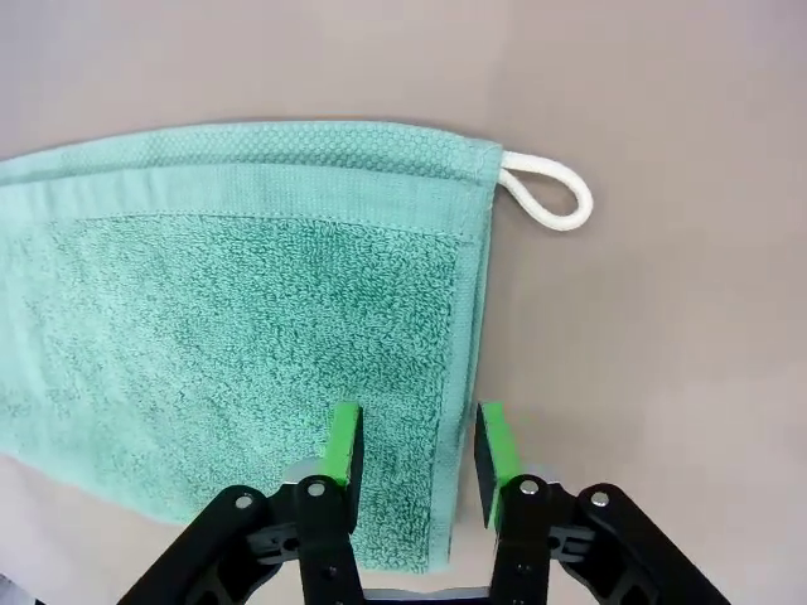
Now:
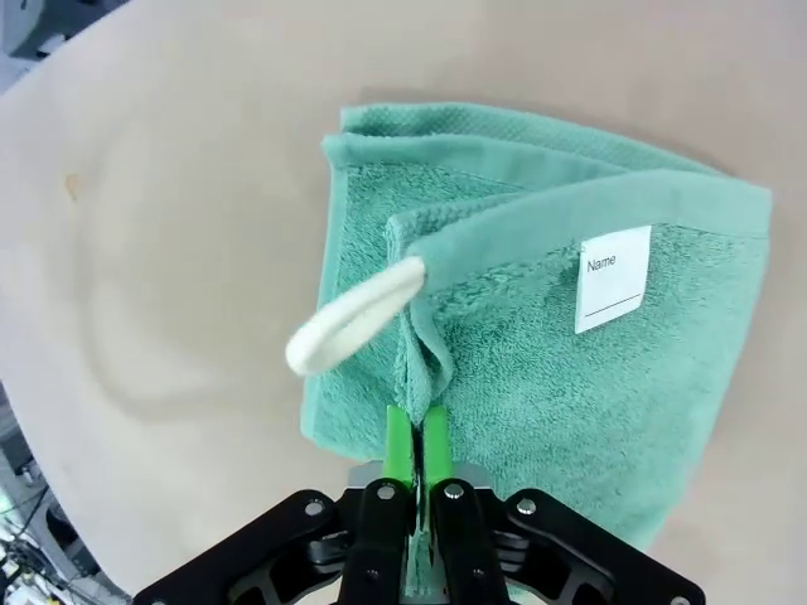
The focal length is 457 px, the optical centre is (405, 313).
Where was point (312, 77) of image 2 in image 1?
out of view
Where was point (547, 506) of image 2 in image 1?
on the gripper
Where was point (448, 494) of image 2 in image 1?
on the gripper
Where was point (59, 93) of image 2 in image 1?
out of view
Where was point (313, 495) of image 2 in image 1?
on the gripper
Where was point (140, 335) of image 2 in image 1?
out of view
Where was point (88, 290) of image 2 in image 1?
out of view
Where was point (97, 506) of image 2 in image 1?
out of view
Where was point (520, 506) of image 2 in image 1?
on the gripper
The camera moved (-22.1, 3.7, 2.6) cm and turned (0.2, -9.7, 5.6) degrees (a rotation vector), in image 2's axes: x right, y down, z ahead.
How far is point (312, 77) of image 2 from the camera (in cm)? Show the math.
Same point in image 1: out of view, so can't triangulate
Estimated depth ≈ 18.0 cm
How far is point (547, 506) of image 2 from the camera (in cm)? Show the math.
Same point in image 1: it moves with the camera, so can't triangulate
Estimated depth ≈ 9.5 cm
